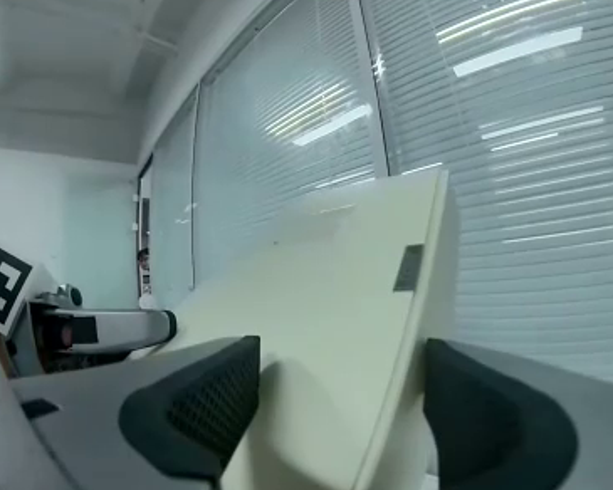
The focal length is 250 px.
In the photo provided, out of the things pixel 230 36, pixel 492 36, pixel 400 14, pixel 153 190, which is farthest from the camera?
pixel 153 190

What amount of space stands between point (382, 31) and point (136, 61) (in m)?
3.027

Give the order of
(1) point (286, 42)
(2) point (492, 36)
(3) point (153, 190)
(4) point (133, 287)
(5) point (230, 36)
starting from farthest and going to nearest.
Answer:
(4) point (133, 287)
(3) point (153, 190)
(5) point (230, 36)
(1) point (286, 42)
(2) point (492, 36)

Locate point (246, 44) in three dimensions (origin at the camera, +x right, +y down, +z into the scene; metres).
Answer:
(-0.316, -0.944, 0.986)

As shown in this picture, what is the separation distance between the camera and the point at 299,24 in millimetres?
710

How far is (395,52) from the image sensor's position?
18.34 inches

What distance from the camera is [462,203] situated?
0.396 m

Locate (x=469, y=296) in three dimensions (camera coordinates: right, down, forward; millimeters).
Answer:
(284, 98, 394)

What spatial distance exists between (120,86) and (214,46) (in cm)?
224.5

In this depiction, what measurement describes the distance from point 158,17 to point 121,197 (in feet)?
6.600

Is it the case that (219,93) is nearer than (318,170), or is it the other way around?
(318,170)

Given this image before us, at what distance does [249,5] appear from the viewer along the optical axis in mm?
955

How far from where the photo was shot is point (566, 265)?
27.3 cm

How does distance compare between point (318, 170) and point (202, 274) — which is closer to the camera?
point (318, 170)

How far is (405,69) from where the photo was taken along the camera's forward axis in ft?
1.488

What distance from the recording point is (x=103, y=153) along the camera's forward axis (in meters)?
2.569

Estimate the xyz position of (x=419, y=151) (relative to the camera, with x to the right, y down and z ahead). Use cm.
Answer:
(22.3, -18.4, 45.0)

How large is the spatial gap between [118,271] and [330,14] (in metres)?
3.199

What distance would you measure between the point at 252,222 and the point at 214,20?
5.020ft

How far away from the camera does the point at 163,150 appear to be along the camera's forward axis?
1.865 metres

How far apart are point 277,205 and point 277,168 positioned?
11.9cm

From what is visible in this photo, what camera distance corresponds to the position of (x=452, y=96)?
1.269ft

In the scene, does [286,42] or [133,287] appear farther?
[133,287]
